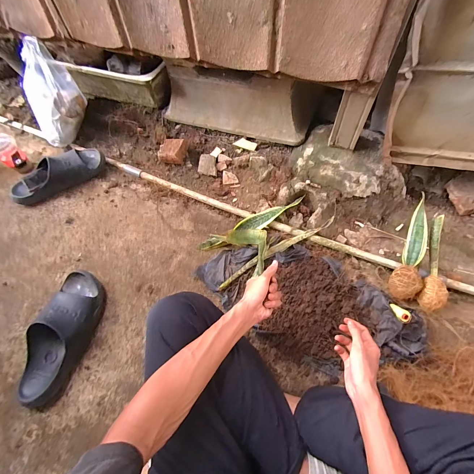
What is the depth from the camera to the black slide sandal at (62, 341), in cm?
63.1
